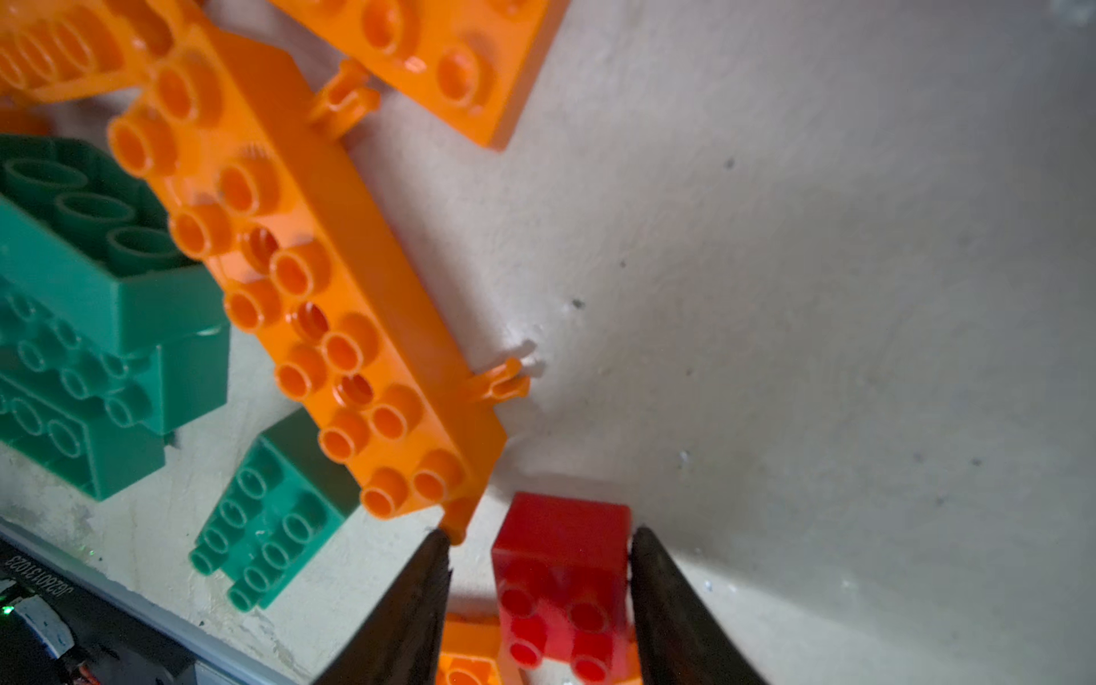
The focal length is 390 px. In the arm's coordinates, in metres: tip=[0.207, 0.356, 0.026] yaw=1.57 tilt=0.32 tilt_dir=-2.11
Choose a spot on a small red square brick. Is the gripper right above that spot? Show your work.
Small red square brick: at (563, 570)
Where the gripper would land: (537, 558)
Gap right in the image ~ 0.007 m
Gap up in the image ~ 0.003 m
Image right, in the arm's axes = (cos(yaw), sin(yaw)) = (cos(1.57), sin(1.57)) = (0.001, 1.000)
Image up, in the arm's axes = (-sin(yaw), cos(yaw)) = (-1.000, 0.001)
Move = gap right * image right + gap up * image up = 0.007 * (0.001, 1.000) + 0.003 * (-1.000, 0.001) = (-0.003, 0.007) m
Goal = tip + move = (0.207, 0.356) + (-0.003, 0.007) = (0.204, 0.363) m
Distance to move = sqrt((-0.003)**2 + 0.007**2) = 0.008 m
Lined up (within 0.02 m)? 0.008 < 0.02, so yes
